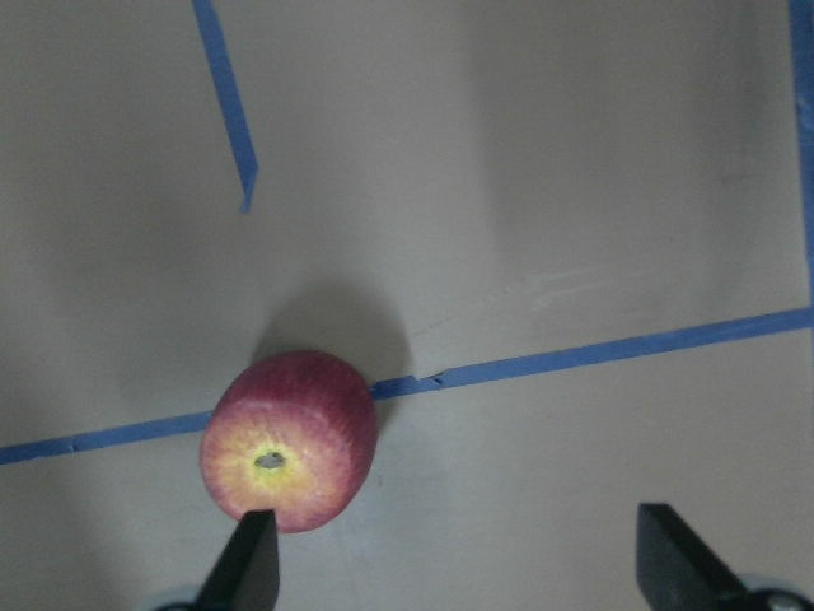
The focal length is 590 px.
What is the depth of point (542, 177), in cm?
26.2
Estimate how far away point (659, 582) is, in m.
0.132
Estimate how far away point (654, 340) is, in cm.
27.7
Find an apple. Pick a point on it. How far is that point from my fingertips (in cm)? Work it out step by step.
Where the fingertips would meet: pixel (453, 518), depth ~ 16.0 cm
Apple: pixel (289, 435), depth ~ 24.1 cm
Forward = object depth - fingertip depth = 24.1 - 16.0 = 8.1 cm
Right of the fingertips ~ -6.1 cm
Down from the fingertips ~ -0.5 cm
Distance = sqrt(forward**2 + right**2 + down**2) = sqrt(8.1**2 + (-6.1)**2 + (-0.5)**2) = 10.2 cm
